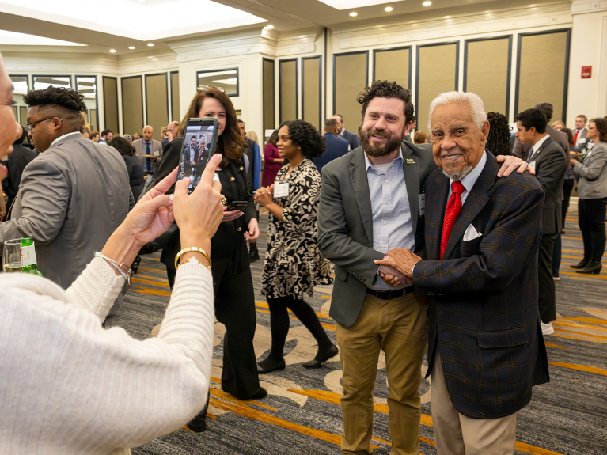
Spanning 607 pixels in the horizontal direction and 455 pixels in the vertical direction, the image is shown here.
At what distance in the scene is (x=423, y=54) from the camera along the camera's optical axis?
1106 cm

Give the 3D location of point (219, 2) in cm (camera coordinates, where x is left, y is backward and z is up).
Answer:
(174, -969, 465)

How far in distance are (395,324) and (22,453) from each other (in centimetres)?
163

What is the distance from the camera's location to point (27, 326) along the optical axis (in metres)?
0.54

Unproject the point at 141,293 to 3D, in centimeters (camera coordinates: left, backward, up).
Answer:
(166, -477, -67)

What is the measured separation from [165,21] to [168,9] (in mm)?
357

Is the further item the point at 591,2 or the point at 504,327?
the point at 591,2

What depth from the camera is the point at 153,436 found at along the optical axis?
64cm

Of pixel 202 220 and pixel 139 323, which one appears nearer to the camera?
pixel 202 220

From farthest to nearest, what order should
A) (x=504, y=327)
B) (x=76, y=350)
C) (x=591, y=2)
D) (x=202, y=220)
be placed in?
(x=591, y=2)
(x=504, y=327)
(x=202, y=220)
(x=76, y=350)

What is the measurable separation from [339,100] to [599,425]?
34.6ft

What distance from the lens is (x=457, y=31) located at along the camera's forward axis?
1065 cm

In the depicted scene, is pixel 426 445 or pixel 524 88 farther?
pixel 524 88

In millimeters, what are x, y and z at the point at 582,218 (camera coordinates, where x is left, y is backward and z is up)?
(-3230, -5513, 110)

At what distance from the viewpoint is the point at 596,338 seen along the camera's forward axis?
370 centimetres

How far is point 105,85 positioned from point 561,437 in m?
16.6

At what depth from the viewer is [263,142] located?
1330 cm

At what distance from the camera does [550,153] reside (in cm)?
387

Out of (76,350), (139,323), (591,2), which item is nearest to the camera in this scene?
(76,350)

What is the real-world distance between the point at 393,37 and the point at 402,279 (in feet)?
35.1

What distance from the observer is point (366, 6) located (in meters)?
10.1

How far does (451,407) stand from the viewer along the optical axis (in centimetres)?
180

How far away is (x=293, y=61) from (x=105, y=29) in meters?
5.03
